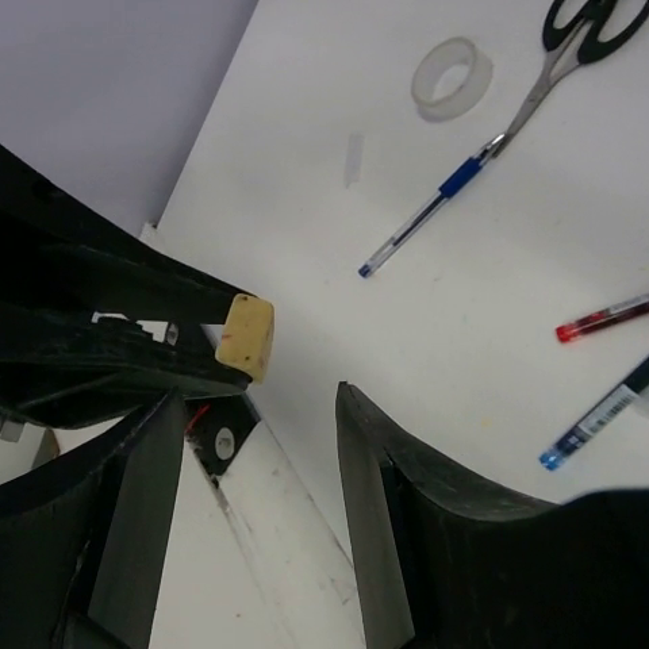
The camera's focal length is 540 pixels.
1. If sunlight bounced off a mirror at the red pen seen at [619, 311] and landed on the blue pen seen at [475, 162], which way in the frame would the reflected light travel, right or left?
left
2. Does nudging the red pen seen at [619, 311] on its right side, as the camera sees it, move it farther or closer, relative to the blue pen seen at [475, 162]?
closer
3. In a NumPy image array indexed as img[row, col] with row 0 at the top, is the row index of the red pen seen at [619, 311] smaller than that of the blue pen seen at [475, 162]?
no
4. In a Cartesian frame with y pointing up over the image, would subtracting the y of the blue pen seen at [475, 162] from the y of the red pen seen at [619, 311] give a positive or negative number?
negative
